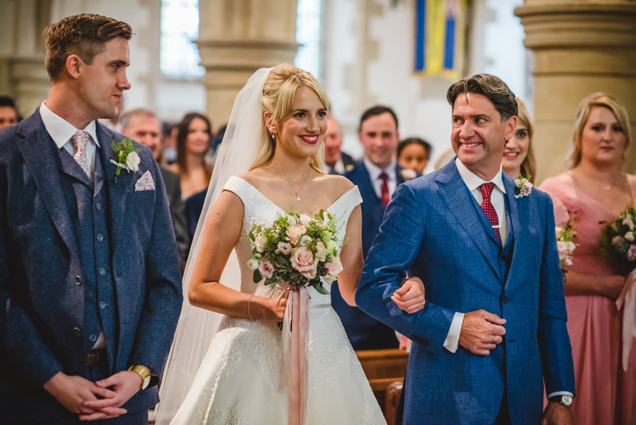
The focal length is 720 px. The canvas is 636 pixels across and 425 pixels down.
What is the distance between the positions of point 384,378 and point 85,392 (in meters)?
2.12

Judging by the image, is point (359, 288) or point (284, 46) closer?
point (359, 288)

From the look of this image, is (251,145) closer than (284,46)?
Yes

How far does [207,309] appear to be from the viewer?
292 centimetres

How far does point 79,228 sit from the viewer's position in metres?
2.39

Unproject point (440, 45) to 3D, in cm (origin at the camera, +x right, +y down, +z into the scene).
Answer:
(261, -357, 1529)

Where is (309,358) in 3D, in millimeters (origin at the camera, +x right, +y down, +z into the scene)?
(-34, 585, 2863)

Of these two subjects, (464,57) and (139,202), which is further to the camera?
(464,57)

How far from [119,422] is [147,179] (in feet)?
2.82

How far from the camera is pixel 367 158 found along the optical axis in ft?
18.1

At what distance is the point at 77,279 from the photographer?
7.70ft

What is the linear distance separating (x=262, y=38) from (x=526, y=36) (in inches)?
127

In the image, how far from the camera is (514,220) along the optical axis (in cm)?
283

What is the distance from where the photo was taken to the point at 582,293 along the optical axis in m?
4.16

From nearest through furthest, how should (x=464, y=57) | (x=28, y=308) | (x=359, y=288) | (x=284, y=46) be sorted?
(x=28, y=308), (x=359, y=288), (x=284, y=46), (x=464, y=57)

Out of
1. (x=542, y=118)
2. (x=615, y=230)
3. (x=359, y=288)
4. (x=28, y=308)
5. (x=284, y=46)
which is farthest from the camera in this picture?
(x=284, y=46)

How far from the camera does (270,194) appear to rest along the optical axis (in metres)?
3.01

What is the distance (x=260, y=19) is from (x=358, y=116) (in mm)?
7569

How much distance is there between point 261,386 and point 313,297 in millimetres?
424

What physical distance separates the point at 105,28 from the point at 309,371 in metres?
1.50

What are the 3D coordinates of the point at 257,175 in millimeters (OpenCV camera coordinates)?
(-258, -158, 3061)

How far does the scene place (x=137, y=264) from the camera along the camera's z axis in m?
2.51

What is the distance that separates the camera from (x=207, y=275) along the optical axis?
2920mm
